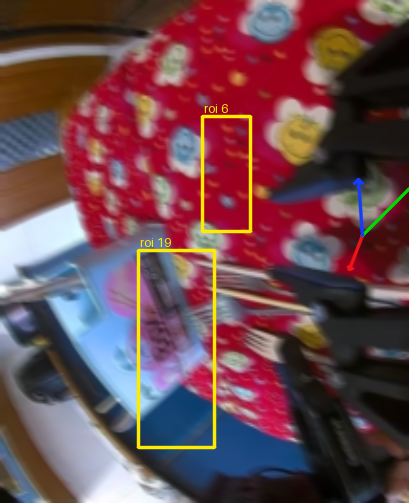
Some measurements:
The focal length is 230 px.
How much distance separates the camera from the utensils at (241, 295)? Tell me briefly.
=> Roughly 7.5 in from the viewpoint.
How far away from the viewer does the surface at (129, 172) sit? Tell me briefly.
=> Roughly 9.5 in.
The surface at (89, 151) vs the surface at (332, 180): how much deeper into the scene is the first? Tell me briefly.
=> by 8.2 in
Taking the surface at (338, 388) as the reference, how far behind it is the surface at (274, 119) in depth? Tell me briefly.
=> Roughly 1.9 in.
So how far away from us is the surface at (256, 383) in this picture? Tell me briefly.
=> 9.8 in or so.
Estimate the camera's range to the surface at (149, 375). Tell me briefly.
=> It's about 8.5 in away.
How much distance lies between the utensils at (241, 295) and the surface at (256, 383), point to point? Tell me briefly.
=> I'd say 5.6 in.
